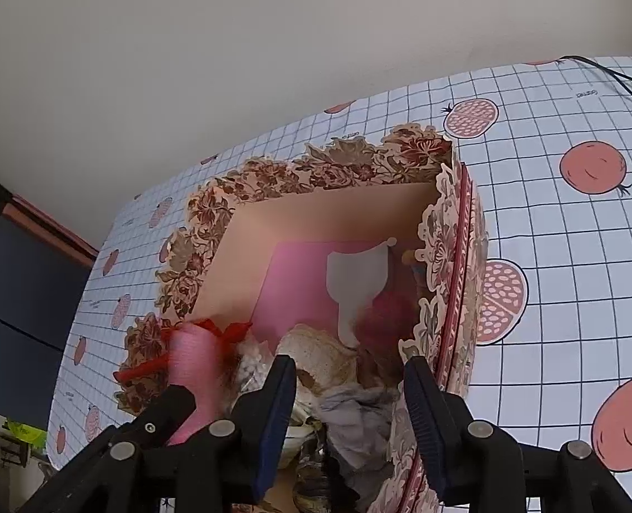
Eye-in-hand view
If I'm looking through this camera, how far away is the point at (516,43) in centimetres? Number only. 32.5
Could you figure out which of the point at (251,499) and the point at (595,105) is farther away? point at (595,105)
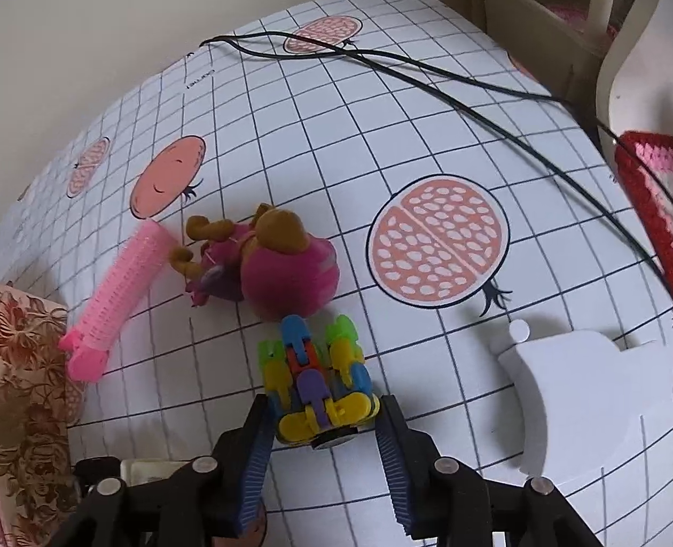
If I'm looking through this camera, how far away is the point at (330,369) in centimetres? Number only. 11.1
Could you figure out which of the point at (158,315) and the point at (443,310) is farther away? point at (158,315)
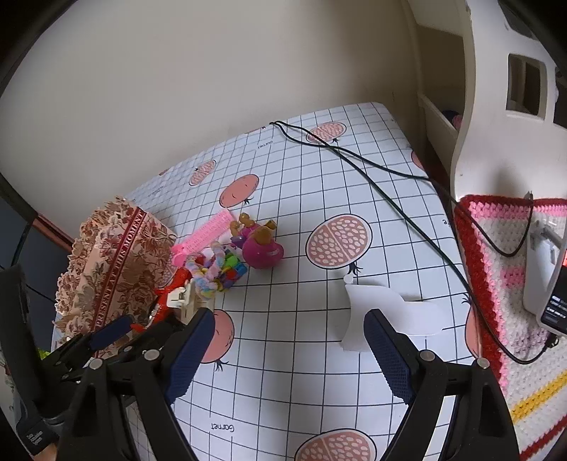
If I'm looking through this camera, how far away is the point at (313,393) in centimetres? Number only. 15.6
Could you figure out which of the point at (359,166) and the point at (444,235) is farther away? point at (359,166)
